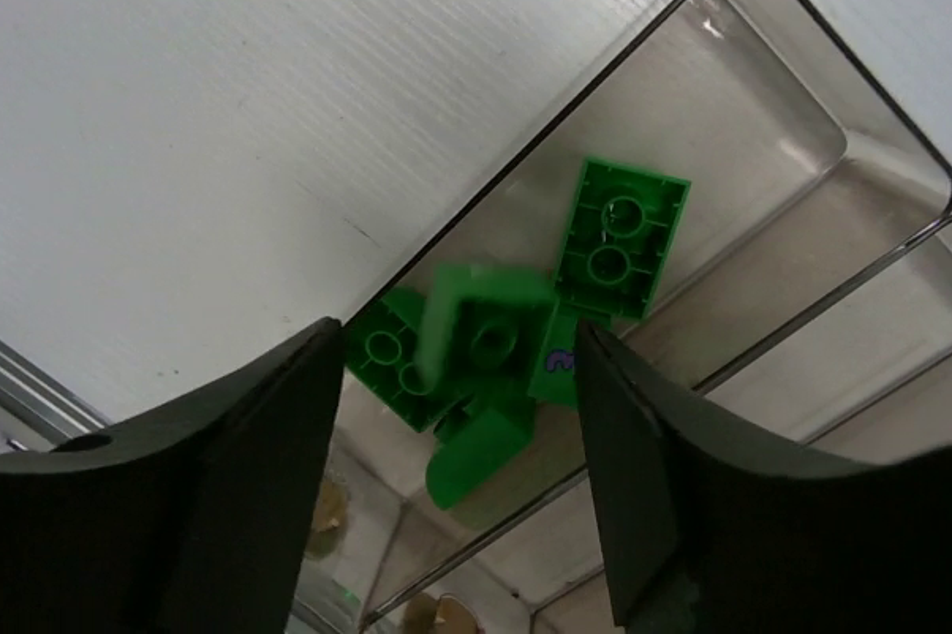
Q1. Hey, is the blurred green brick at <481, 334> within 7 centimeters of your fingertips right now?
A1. Yep

